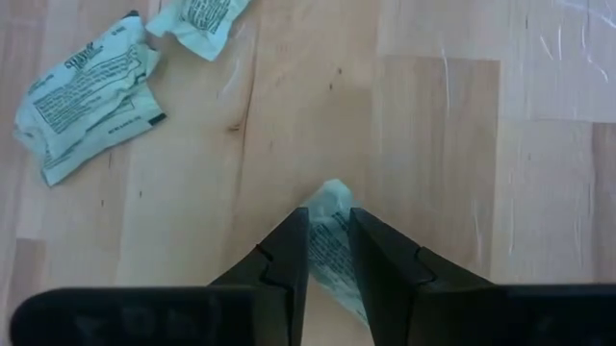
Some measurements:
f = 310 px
**Question:** So how far away from us is the surface at (97, 226) in this picture?
**Answer:** Around 0.120 meters

**Question:** Checking: how far is the surface at (396, 119) from the surface at (97, 226)?
**Answer:** Around 0.119 meters

**Question:** Please tell me the depth of the surface at (148, 109) as seen from the camera.
**Answer:** Around 0.117 meters

**Question:** From the camera, how far is the surface at (396, 119)?
**Answer:** Around 0.111 meters

